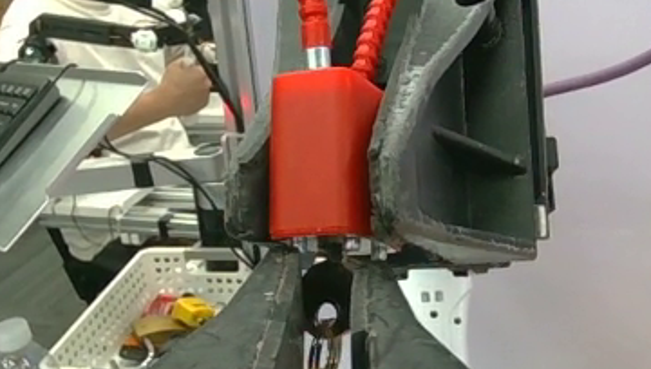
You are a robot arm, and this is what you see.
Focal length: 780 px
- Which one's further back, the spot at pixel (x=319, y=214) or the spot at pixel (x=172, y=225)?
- Probably the spot at pixel (x=172, y=225).
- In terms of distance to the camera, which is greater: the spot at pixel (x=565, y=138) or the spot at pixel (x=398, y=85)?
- The spot at pixel (x=565, y=138) is more distant.
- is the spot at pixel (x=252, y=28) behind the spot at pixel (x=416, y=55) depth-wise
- yes
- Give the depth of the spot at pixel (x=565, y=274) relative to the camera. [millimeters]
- Roughly 753 mm from the viewpoint.
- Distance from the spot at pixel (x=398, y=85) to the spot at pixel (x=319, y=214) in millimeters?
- roughly 35 mm
